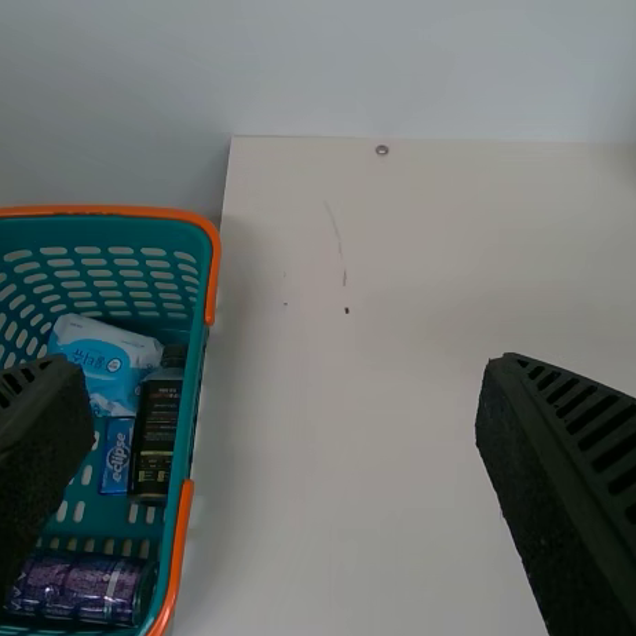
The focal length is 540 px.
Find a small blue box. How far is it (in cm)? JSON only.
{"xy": [119, 434], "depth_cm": 56.9}
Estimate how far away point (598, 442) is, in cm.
8.5
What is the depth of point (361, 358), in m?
0.481
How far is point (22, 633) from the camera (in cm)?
45.9
